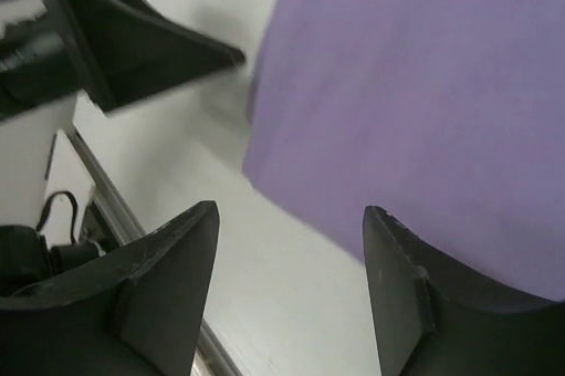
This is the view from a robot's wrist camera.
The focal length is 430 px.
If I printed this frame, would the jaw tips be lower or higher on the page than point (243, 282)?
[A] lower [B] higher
[B] higher

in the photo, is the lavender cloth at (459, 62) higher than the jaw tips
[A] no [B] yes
[B] yes

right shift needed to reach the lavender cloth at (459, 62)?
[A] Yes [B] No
[A] Yes

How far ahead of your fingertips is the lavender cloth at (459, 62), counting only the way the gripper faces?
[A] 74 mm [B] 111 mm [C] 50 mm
[B] 111 mm

